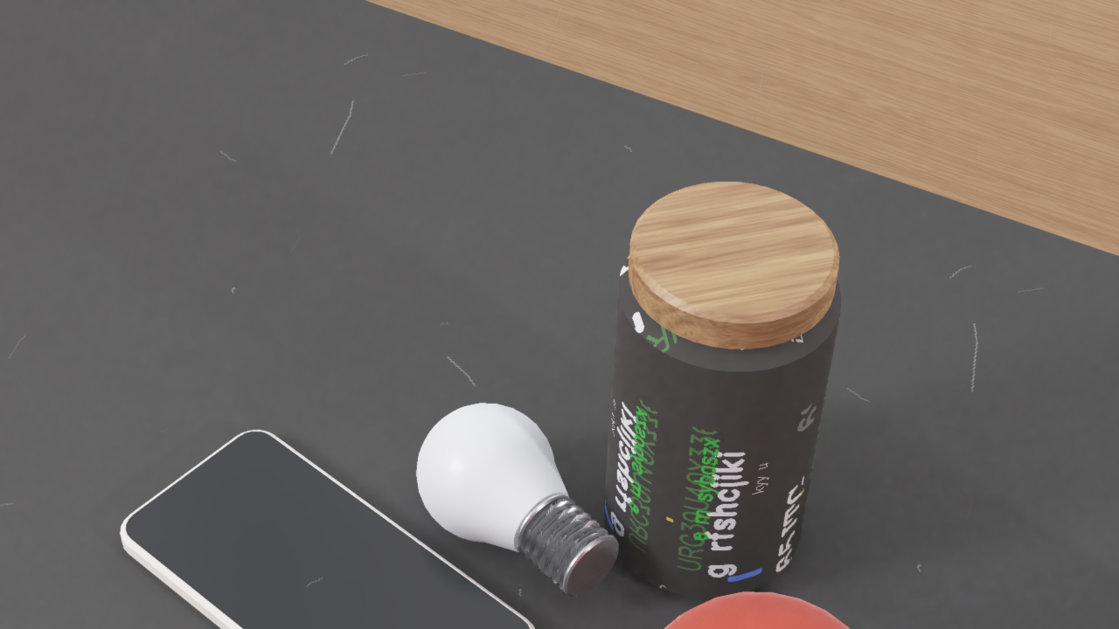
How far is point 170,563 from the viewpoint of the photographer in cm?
67.3

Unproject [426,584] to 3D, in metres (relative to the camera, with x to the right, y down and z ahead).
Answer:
(-0.046, 0.093, 0.670)

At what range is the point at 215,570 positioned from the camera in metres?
0.672

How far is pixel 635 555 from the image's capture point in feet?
2.203

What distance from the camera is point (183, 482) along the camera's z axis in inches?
27.55

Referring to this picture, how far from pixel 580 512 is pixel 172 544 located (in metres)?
0.144

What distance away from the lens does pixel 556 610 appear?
67.3 cm

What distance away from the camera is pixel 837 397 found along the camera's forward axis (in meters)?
0.749

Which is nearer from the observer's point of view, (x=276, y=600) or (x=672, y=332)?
(x=672, y=332)

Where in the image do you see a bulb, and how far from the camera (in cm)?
[510,494], 66.0 cm

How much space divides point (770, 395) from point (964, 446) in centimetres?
15.9

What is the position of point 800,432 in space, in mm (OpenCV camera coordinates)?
(78, 38, 627)

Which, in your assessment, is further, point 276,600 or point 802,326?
point 276,600

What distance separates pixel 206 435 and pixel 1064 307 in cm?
34.7

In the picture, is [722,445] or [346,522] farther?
[346,522]

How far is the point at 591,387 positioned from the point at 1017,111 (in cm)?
156.8

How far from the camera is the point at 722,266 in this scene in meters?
0.597

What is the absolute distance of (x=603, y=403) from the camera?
0.744 meters
